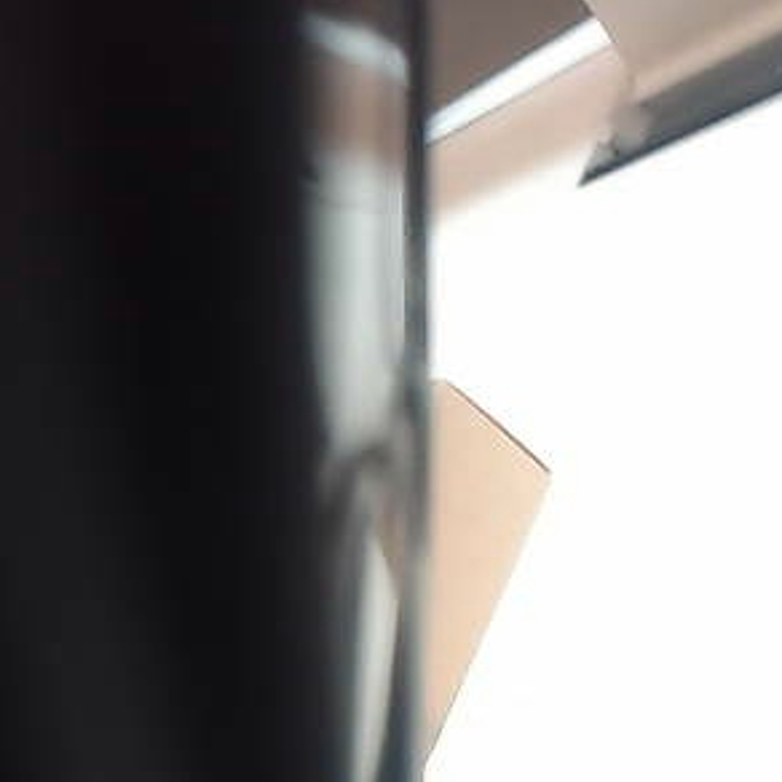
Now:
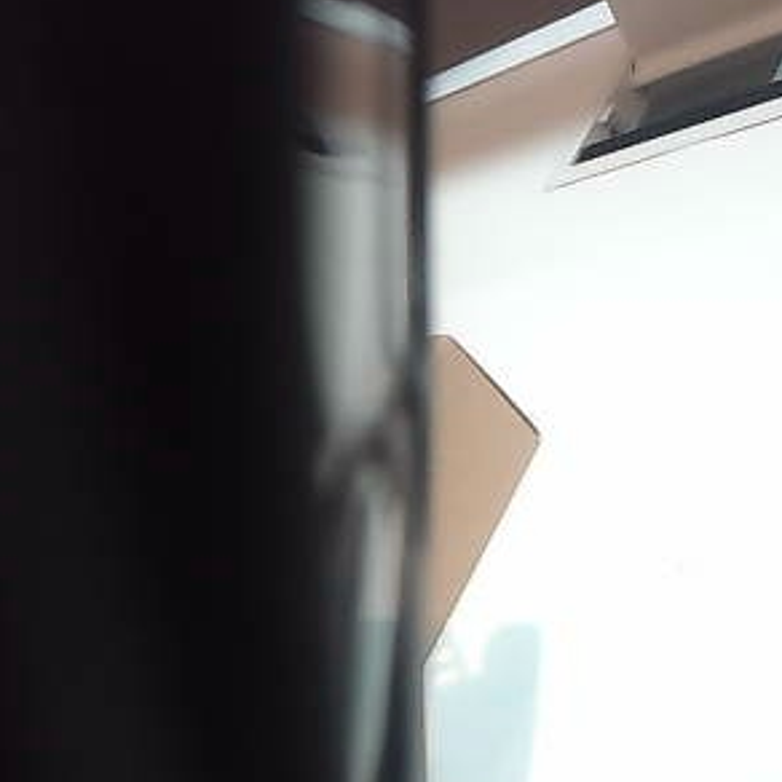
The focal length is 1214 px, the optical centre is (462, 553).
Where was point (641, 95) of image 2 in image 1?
[642, 110]
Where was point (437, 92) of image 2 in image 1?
[436, 132]
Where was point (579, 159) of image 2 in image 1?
[582, 182]
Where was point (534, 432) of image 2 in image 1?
[545, 471]
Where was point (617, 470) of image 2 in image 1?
[629, 503]
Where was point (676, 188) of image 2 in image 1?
[680, 202]
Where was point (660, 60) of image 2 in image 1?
[659, 72]
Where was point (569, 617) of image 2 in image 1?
[585, 664]
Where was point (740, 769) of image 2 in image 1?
out of view
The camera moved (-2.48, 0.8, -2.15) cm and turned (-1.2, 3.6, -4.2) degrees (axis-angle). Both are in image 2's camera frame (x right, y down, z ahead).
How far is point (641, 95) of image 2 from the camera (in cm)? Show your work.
Match in image 1: (642, 110)
Lens distortion: small
Corrected for the turn = (642, 110) rotated by (1.2, -3.6, 4.2) degrees = (599, 96)
Disparity in x = 599 - 641 = -42 px
Pixels from centre = 599 - 462 = 137 px
Depth = (focal length · move right - pixels from centre · move ahead) / disparity = (1214 · (-2.48) - 137 · (-2.15)) / (-42) = (-3010.72 - (-294.55)) / (-42) = -2716.17 / (-42) = 64.7 cm
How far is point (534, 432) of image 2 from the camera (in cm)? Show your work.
Match in image 1: (545, 471)
Lens distortion: small
Corrected for the turn = (545, 471) rotated by (1.2, -3.6, 4.2) degrees = (475, 449)
Disparity in x = 475 - 534 = -59 px
Pixels from centre = 475 - 462 = 13 px
Depth = (focal length · move right - pixels from centre · move ahead) / disparity = (1214 · (-2.48) - 13 · (-2.15)) / (-59) = (-3010.72 - (-27.95)) / (-59) = -2982.77 / (-59) = 50.6 cm
